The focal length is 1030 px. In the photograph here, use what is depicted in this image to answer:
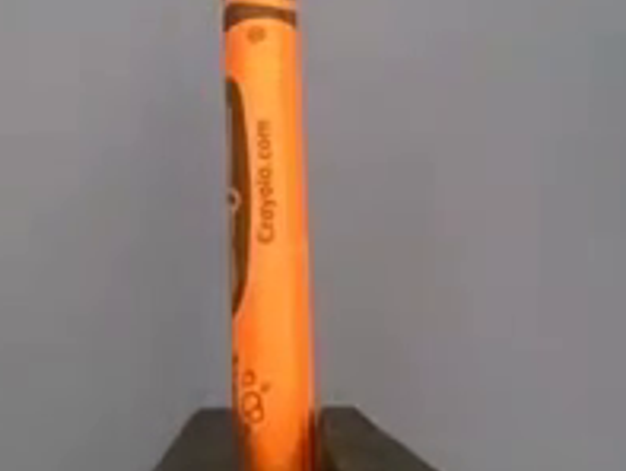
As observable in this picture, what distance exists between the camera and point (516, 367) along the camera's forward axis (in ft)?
0.466

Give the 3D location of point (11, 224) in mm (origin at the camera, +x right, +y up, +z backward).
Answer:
(-41, 2, -135)

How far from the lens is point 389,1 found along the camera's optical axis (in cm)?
16.4

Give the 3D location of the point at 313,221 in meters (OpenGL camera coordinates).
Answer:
(-0.001, 0.002, -0.145)

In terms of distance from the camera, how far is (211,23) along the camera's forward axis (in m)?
0.156

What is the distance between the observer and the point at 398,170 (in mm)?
152

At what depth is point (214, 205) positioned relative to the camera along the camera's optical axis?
143 millimetres

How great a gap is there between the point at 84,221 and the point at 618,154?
80mm

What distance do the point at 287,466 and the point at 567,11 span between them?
10.3cm

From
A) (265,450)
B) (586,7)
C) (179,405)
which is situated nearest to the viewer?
(265,450)

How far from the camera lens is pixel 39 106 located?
143 millimetres

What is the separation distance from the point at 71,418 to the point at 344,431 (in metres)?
0.043

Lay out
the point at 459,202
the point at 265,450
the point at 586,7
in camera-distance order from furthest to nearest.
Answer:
the point at 586,7 → the point at 459,202 → the point at 265,450

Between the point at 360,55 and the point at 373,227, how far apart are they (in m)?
0.029

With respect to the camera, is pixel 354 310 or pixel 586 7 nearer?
pixel 354 310

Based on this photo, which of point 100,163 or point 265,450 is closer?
point 265,450

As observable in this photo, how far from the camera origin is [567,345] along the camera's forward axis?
0.476ft

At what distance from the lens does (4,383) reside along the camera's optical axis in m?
0.125

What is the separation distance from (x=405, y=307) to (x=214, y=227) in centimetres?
2.8

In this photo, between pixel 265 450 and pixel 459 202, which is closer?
pixel 265 450

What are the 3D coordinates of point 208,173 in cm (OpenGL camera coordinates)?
(-1.5, 0.9, -14.5)

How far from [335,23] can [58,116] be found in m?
0.045

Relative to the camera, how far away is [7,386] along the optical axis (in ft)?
0.411
